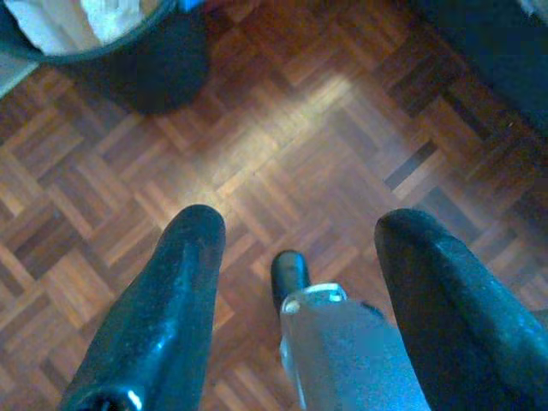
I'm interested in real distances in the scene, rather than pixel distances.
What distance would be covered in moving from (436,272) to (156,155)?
0.67 meters

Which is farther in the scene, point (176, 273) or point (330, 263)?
point (330, 263)

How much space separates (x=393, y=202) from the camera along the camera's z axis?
2.148ft

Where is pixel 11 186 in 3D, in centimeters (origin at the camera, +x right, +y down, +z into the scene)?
(-51.4, -3.6, 67.2)

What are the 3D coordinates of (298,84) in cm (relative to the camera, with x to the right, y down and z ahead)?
(5.0, -23.9, 67.8)

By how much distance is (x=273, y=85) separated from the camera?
67.9 centimetres

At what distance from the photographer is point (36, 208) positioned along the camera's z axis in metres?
0.67

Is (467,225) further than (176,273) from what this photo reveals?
Yes

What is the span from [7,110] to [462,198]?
91.6 cm

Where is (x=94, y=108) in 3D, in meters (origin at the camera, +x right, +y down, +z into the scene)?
(-0.356, -0.192, 0.681)

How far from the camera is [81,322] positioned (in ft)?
2.09

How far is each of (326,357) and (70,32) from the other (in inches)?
20.91

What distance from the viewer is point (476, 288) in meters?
0.06

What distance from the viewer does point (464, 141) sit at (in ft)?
2.17

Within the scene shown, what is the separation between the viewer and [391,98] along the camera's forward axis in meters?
0.67

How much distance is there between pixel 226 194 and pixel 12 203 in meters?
0.42

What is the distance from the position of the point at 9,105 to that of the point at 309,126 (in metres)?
0.60

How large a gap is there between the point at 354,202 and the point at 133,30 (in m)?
0.46

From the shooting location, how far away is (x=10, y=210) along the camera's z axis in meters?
0.67

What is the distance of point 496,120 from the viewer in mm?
664
